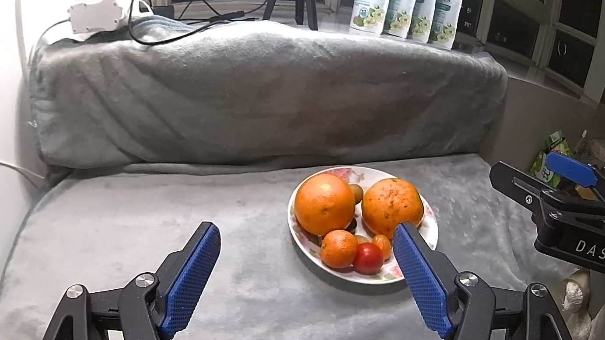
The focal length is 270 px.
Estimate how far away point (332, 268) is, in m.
0.236
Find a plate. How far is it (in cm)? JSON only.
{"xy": [366, 177], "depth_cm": 36.6}
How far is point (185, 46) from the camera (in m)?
0.282
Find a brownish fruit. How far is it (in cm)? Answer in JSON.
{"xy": [390, 202], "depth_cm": 28.1}
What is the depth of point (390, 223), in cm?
27.6
